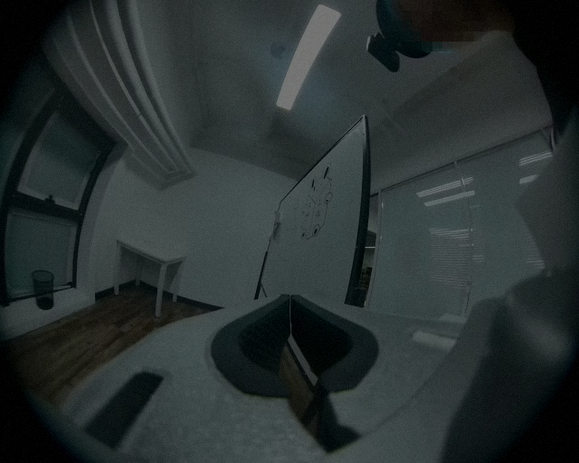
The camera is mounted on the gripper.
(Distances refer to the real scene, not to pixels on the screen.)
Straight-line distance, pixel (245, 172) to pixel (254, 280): 1.9 m.
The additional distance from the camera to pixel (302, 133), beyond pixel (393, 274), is 1.1 m.
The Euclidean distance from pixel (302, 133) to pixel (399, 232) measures 2.5 m.
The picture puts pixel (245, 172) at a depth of 2.3 m.
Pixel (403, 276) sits 1.3 m from the camera.
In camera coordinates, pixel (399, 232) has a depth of 1.5 m.
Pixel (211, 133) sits 2.2 m from the camera.
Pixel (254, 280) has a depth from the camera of 2.1 m.
